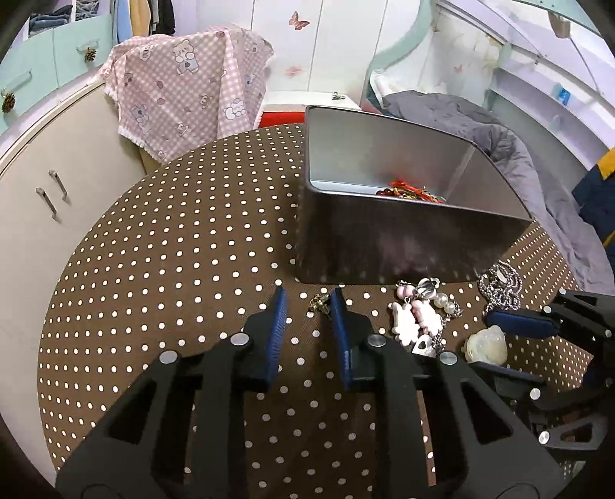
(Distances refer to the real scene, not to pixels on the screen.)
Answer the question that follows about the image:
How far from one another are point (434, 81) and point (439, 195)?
1.743 meters

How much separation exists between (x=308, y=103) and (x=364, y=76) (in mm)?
511

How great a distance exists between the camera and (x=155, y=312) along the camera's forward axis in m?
0.110

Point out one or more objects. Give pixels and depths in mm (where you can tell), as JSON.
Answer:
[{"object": "silver chain necklace", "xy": [500, 284]}, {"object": "small brass earring", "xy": [319, 303], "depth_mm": 127}, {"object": "pink checked cloth", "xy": [185, 92], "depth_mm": 624}, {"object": "round table", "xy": [173, 269], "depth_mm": 129}, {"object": "grey metal box", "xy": [404, 238], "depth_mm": 104}]

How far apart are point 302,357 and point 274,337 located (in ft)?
0.104

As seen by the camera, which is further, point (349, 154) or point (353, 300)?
point (349, 154)

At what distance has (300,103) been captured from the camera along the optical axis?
3.807 feet

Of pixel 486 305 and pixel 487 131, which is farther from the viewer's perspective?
pixel 487 131

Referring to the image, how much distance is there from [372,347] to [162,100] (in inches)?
36.89

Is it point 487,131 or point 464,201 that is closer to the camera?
point 464,201

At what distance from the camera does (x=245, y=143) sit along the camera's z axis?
0.227m

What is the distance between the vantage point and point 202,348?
10.3 centimetres

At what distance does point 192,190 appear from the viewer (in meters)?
0.174

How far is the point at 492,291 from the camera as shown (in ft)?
0.451

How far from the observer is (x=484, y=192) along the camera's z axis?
0.144 m

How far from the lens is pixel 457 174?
0.175 m

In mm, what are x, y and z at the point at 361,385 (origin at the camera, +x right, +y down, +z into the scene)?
(17, 48, 65)

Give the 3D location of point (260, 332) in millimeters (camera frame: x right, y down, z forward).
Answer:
(-19, 37, 87)
